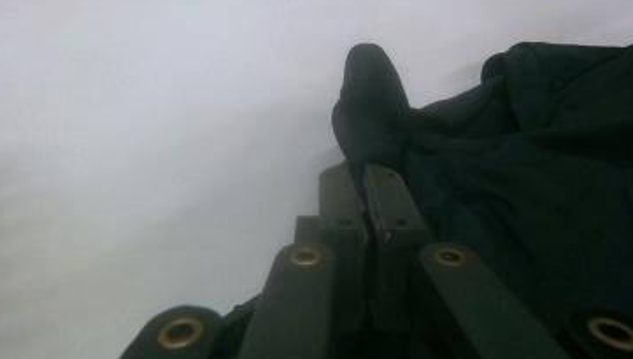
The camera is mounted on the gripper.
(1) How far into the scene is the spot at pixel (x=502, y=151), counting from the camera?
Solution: 20.2 cm
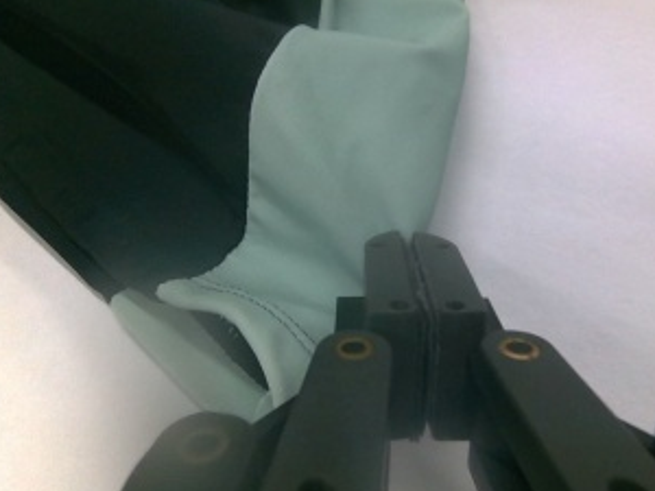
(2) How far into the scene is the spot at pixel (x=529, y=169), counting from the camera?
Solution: 13.3 cm
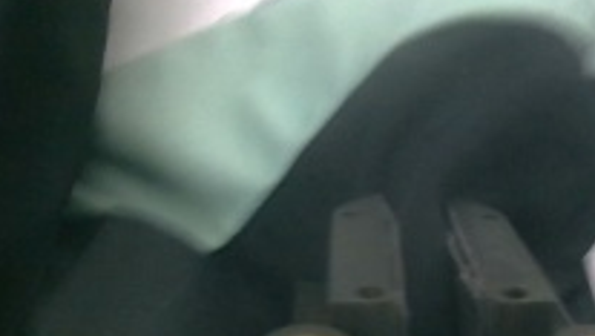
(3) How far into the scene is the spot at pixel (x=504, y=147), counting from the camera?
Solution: 13.7 cm
